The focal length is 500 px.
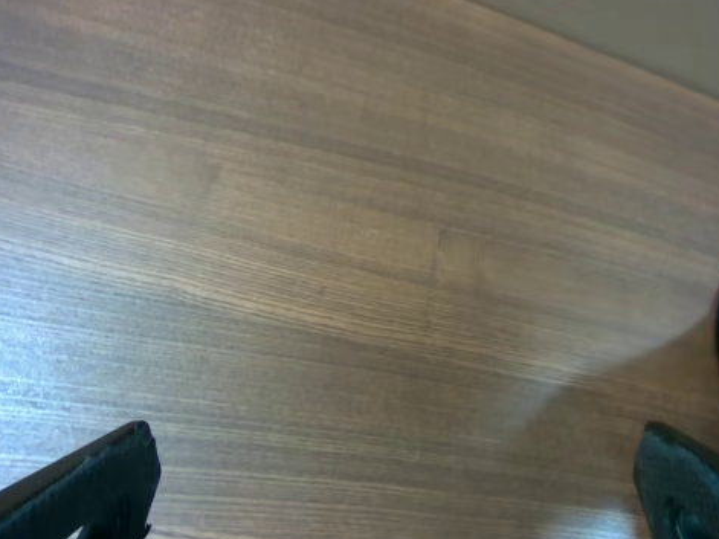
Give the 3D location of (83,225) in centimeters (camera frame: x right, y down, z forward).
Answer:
(-16.4, -2.6, 30.9)

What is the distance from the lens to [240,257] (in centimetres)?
32.4

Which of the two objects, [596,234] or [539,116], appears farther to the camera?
[539,116]

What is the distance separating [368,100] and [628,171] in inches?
9.98

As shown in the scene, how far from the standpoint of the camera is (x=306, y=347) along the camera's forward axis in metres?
0.310

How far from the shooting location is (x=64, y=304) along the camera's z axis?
0.289 metres

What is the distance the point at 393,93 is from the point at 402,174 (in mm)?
80

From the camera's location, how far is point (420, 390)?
0.315m

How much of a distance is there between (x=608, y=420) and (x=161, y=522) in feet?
0.948

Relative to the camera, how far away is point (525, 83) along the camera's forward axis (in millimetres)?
461

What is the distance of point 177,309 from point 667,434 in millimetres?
272

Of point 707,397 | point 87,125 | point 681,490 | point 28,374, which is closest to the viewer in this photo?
point 681,490

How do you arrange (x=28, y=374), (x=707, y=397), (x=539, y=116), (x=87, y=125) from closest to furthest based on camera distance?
(x=28, y=374), (x=87, y=125), (x=707, y=397), (x=539, y=116)

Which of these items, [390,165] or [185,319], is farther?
[390,165]

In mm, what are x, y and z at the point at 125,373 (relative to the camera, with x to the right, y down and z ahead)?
(-127, 57, 281)

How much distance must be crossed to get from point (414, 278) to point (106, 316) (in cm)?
19.1

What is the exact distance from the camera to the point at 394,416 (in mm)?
305

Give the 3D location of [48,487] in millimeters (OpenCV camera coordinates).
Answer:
(-43, 30, 71)

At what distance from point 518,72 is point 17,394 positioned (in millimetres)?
458

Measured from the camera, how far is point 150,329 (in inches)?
11.56

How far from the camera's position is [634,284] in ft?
1.290

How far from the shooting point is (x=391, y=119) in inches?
15.82

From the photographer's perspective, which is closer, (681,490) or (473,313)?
(681,490)
